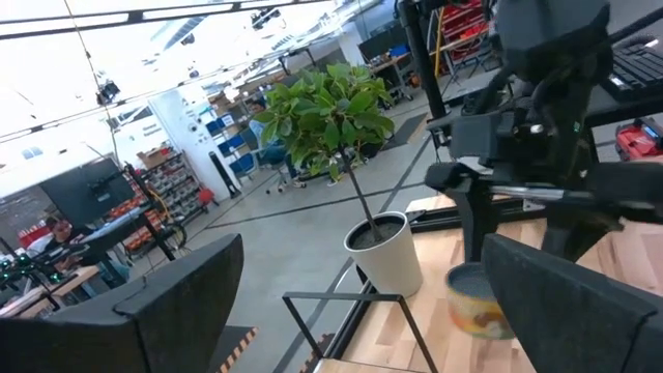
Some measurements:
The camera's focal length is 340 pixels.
Query: How far apart are point column 16, row 294 and point column 213, row 80 in real space, point to point? Tell me briefly.
Result: I get 4.20 m.
Query: Point column 213, row 80 vs point column 16, row 294: is the first one nearer the camera? Write 1 for yes and 0 for no.
Result: 0
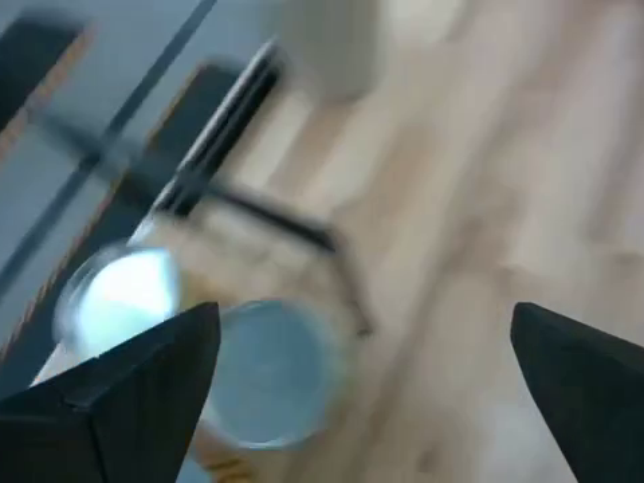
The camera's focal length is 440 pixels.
Query: How far apart are point column 605, row 185 and point column 282, row 454 in real space, point to point? Tell me briefly.
Result: I get 0.31 m.
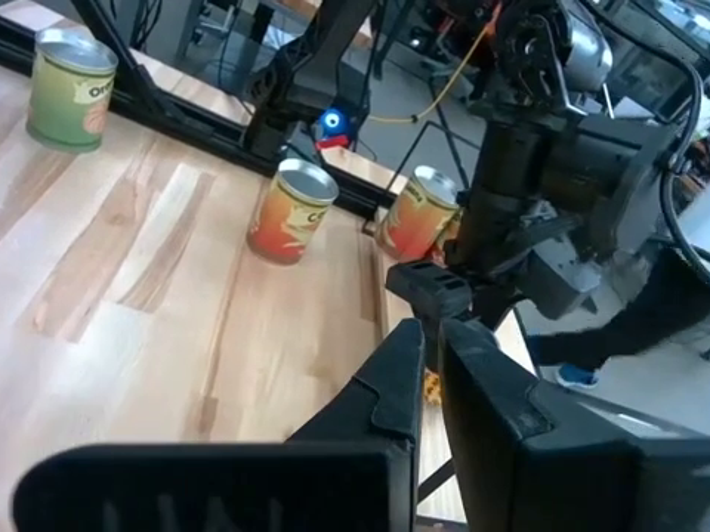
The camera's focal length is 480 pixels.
Query: How far apart are point column 675, row 364 and point column 437, row 147 in real space, point to point? Tell me briefly.
Result: I get 2.15 m.
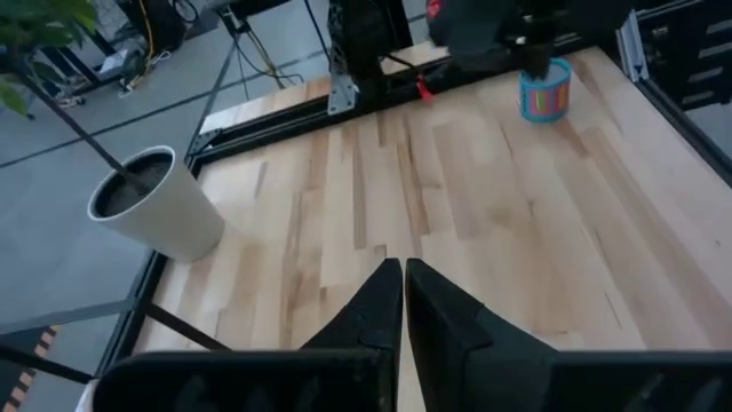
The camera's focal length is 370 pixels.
Query: How far apart are point column 406, row 382 and point column 34, row 147 in real space, point to point? Tell me briefly.
Result: I get 5.07 m.
